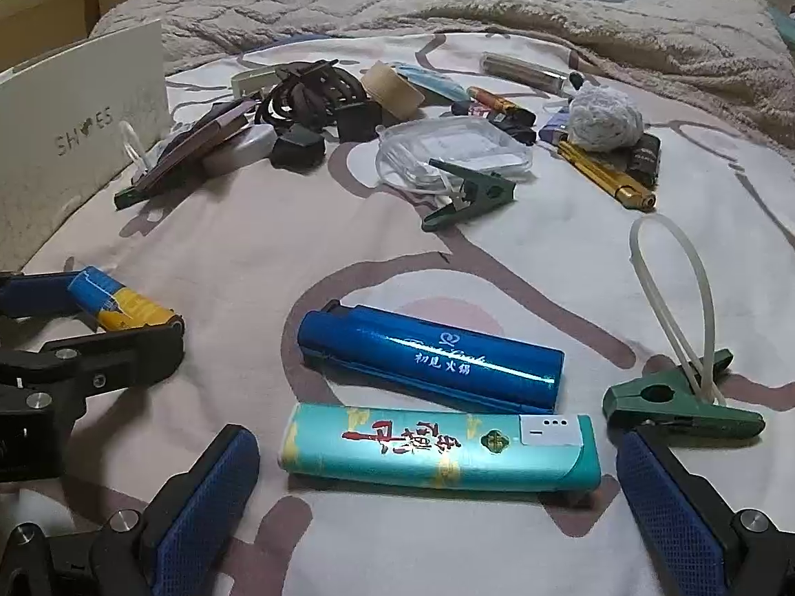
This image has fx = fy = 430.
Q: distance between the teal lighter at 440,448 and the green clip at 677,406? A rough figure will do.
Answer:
7 centimeters
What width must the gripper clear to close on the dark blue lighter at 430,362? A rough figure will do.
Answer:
2 centimeters
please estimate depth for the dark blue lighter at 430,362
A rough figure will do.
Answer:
12 centimeters
